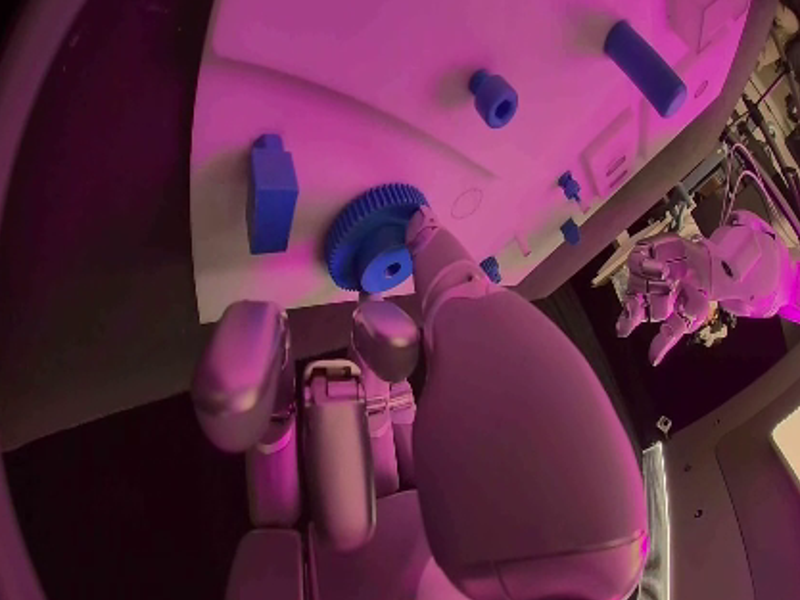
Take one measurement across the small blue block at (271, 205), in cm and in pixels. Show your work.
Physical span ≈ 3.1 cm
Opposite edges: (269, 253), (276, 134)
Span in the image = √((276 - 269)² + (253 - 134)²) = 119 px
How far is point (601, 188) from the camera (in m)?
0.22
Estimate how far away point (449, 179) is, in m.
0.13
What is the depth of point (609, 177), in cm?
20.7
